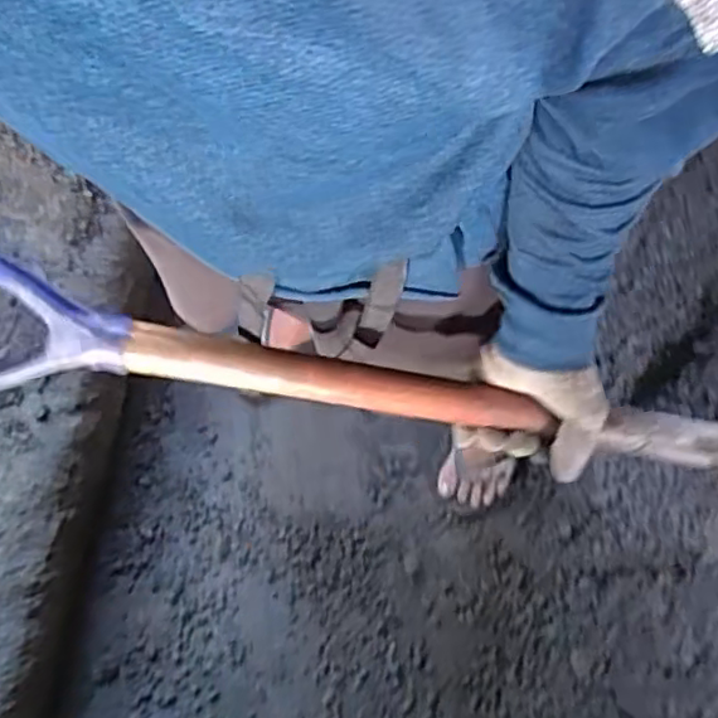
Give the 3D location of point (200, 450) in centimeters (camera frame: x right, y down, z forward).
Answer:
(-26.6, 14.8, 129.4)

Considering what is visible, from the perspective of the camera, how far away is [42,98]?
26.8cm

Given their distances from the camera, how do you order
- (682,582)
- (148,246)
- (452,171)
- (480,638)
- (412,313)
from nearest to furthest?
(452,171), (412,313), (148,246), (682,582), (480,638)

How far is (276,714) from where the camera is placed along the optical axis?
4.087 ft

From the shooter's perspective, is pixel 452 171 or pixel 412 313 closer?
pixel 452 171

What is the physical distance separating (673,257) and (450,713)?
794 millimetres

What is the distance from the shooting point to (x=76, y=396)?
1147 mm

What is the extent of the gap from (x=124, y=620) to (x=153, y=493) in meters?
0.198

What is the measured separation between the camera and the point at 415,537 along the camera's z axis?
1.264 metres

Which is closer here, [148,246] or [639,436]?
[639,436]

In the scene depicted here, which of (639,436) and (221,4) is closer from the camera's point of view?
(221,4)

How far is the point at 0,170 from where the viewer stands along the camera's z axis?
1147 millimetres

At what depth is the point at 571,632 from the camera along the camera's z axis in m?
1.216

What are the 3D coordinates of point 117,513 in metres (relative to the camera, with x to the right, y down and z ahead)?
(-0.396, 0.247, 1.281)

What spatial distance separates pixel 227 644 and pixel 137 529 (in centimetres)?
23.3

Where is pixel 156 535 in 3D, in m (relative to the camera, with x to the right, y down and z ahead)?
(-0.331, 0.284, 1.283)

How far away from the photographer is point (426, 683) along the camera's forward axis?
4.061ft

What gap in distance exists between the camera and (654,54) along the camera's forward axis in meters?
0.208

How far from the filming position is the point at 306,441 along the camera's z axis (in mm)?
1284

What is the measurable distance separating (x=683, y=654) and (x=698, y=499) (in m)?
0.220

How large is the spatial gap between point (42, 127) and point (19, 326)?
35.71 inches

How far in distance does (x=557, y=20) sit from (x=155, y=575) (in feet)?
4.038

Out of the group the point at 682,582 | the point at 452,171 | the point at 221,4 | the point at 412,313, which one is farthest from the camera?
the point at 682,582
